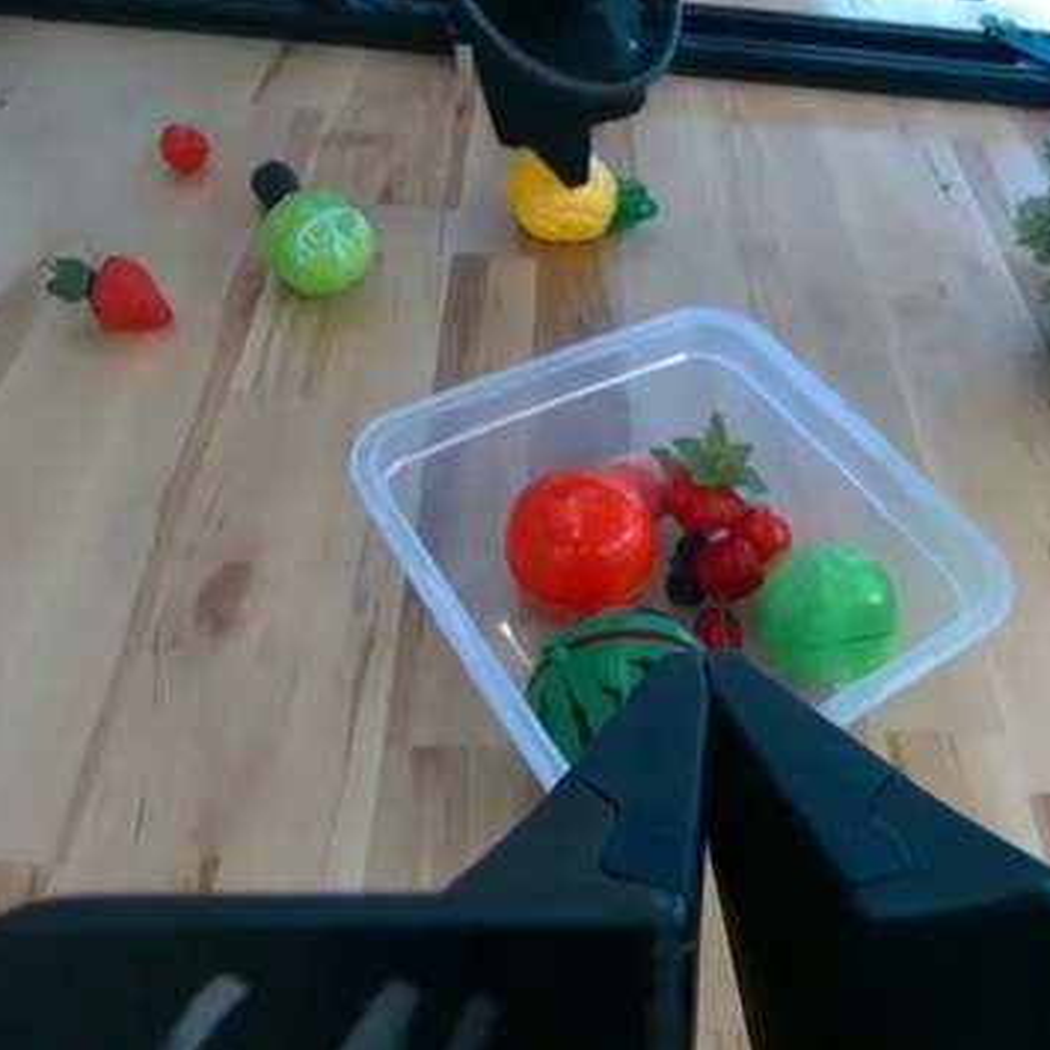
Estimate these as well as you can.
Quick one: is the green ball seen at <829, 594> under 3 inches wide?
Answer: yes
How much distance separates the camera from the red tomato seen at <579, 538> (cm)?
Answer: 35.0 centimeters
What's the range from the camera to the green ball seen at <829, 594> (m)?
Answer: 0.342 meters
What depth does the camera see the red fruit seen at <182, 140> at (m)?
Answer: 0.549 meters
